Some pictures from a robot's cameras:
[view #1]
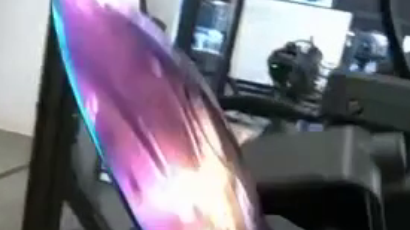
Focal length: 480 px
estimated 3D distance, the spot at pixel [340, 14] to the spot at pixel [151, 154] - 4102 mm
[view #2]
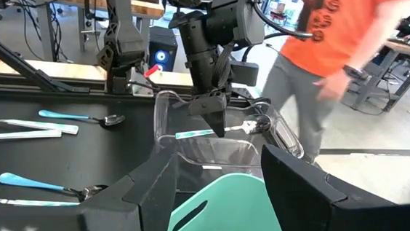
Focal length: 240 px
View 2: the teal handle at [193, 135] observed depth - 529 mm
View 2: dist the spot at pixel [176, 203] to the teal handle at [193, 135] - 176 mm
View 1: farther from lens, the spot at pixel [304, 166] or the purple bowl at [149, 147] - the spot at pixel [304, 166]
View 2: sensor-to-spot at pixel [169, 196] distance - 86 mm
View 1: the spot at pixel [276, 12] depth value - 4005 mm
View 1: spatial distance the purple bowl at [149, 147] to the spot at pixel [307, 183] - 73 mm
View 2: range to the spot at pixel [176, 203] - 387 mm
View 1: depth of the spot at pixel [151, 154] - 84 mm
